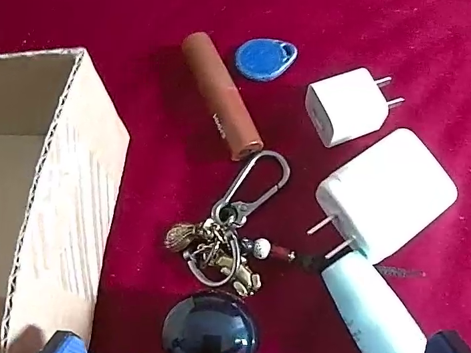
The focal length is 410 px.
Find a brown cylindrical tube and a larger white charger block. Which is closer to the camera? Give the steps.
Brown cylindrical tube: at (223, 99), depth ≈ 19.1 cm
Larger white charger block: at (394, 187), depth ≈ 16.9 cm
Comparison: 16.9 < 19.1
Closer to the camera: larger white charger block
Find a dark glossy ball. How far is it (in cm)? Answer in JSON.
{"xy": [208, 335], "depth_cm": 14.2}
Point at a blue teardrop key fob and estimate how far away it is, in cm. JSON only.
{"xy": [260, 57], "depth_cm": 20.8}
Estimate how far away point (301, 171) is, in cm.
19.7
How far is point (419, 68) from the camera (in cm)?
21.5
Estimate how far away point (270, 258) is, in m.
0.18
